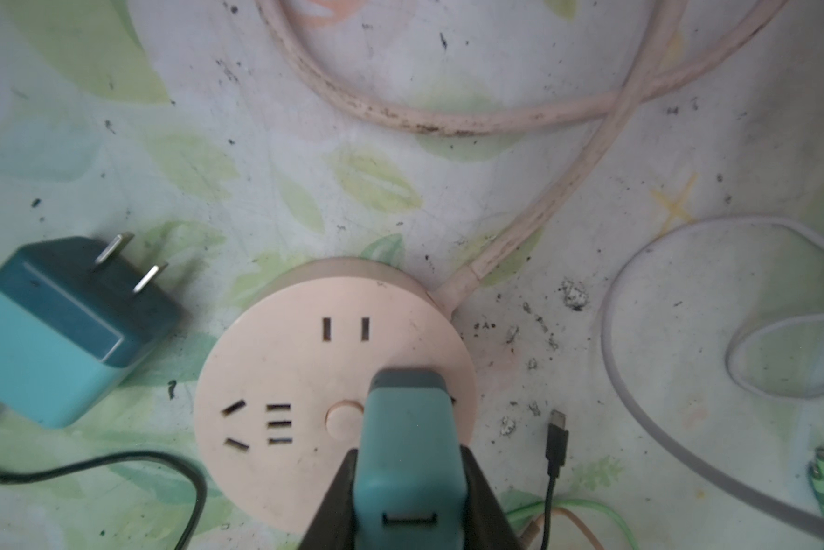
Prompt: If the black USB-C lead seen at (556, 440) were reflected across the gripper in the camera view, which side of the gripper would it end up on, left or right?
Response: Left.

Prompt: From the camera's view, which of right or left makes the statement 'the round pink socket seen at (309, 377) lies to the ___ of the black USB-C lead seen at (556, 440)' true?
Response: Left.

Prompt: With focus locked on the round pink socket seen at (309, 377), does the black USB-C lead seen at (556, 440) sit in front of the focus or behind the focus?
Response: Behind the focus.

